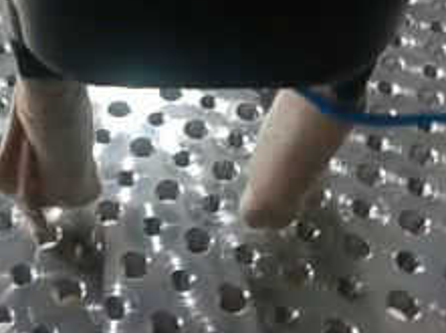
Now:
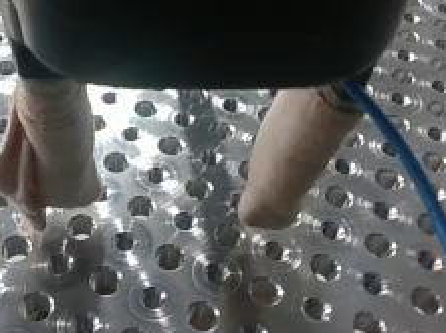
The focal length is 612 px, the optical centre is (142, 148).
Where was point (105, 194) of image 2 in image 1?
[130, 181]
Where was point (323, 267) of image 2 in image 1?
[355, 247]
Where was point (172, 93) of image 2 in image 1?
hidden
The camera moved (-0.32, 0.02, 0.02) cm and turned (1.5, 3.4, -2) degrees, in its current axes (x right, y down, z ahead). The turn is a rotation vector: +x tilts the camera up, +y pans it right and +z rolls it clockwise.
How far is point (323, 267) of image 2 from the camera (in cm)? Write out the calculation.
Same point in image 1: (355, 247)
Lens distortion: small
Corrected for the turn = (355, 247) rotated by (-1.5, -3.4, 2) degrees = (312, 268)
Parallax in x = 312 − 323 = -11 px
Pixels from centre = 312 − 142 = 170 px
Depth = (focal length × move right − pixels from centre × move ahead) / parallax = (612 × (-0.32) − 170 × 0.02) / (-11) = (-195.84 − 3.4) / (-11) = -199.24 / (-11) = 18.1 cm
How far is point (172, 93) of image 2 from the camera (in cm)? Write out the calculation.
Same point in image 1: hidden, so can't triangulate
Depth by eye ≈ 22.7 cm
